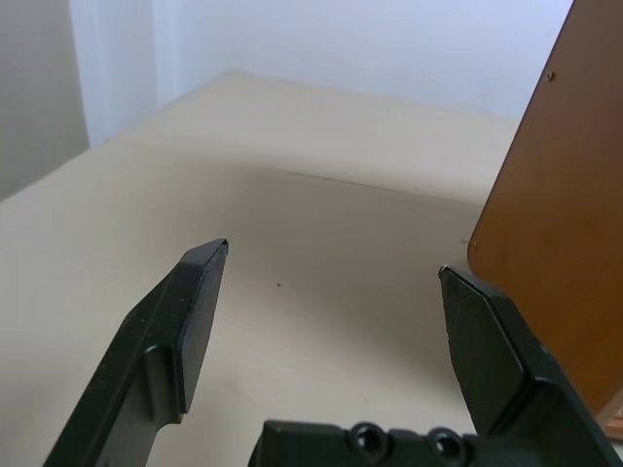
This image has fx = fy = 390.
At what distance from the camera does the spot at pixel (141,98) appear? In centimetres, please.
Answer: 65.9 centimetres
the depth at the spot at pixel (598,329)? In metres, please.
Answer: 0.148 metres
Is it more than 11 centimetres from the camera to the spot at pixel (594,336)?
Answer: yes
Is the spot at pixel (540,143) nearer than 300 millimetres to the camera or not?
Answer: yes
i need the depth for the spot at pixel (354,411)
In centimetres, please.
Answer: 16.8 centimetres
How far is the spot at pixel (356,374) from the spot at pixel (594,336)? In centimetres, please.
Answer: 10.0 centimetres
